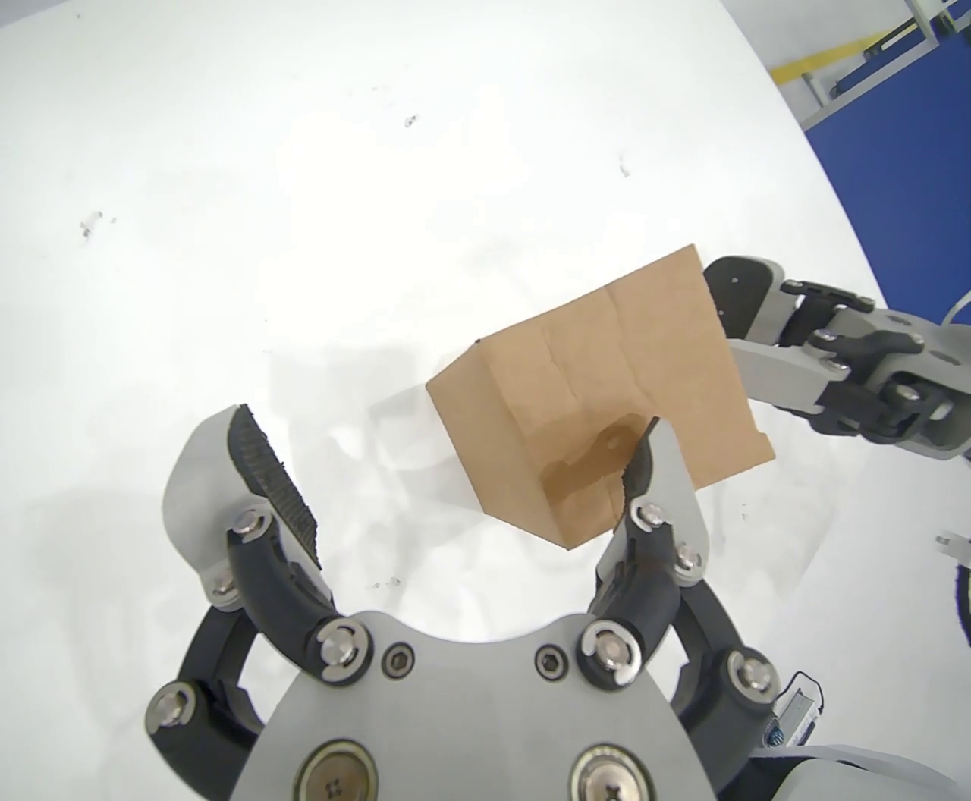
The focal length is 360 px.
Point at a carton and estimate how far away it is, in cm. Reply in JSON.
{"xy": [608, 365], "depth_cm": 11.6}
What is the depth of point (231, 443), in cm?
8.3
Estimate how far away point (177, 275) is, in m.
0.163
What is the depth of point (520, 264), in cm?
22.8
